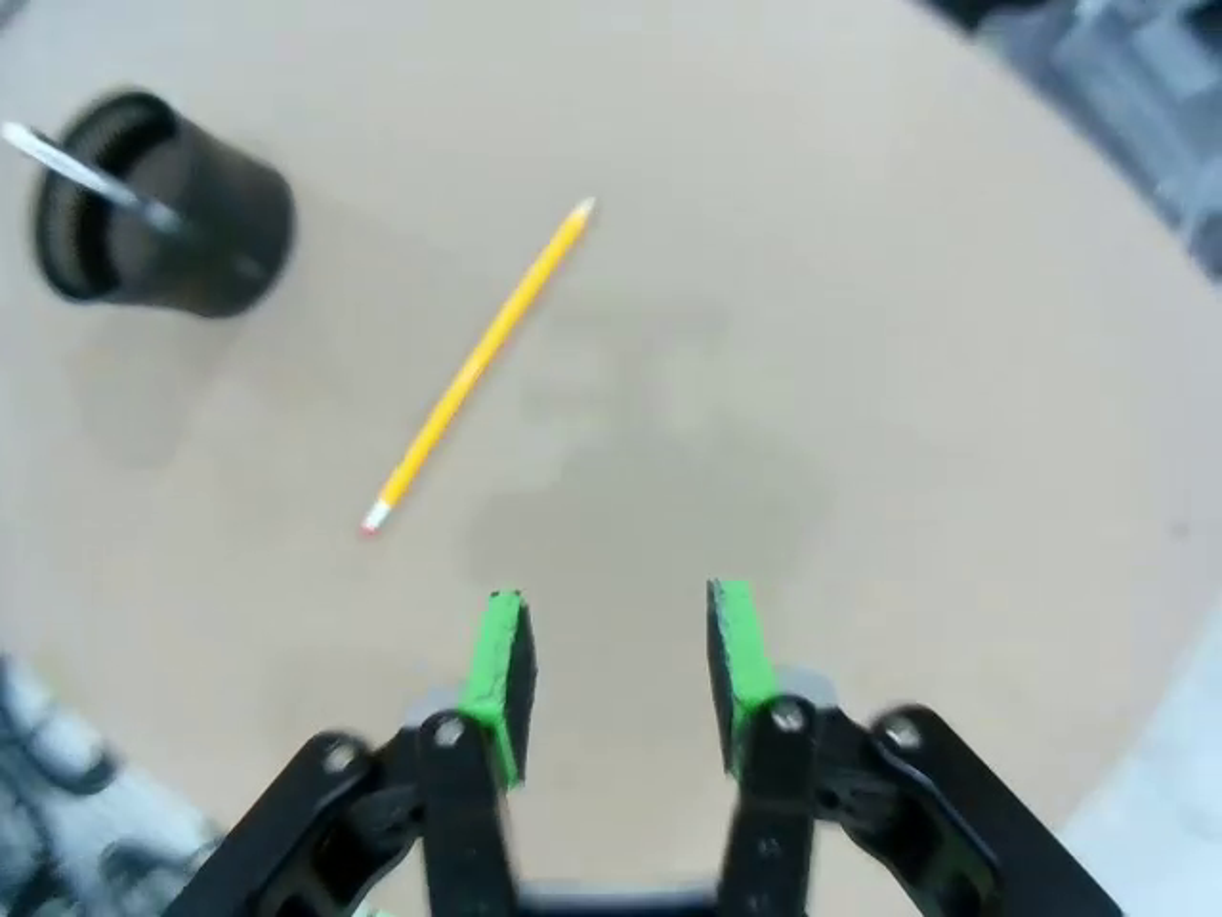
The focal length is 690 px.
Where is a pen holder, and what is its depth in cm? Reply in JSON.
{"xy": [210, 268], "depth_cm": 23.2}
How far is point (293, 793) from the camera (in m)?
0.086
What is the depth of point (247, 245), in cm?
24.8
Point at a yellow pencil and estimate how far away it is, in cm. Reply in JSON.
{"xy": [531, 281], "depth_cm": 28.8}
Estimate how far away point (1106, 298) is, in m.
0.297
